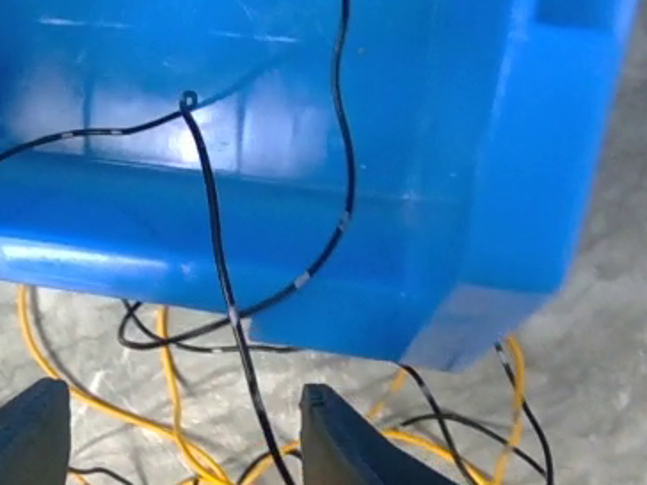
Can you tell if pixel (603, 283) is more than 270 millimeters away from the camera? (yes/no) No.
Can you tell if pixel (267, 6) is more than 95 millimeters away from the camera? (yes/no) Yes.
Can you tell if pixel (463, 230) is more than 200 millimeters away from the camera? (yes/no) No.
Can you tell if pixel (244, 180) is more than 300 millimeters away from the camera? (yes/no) No.
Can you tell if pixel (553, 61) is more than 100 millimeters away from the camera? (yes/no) No.
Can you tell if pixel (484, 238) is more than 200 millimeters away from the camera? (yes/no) No.
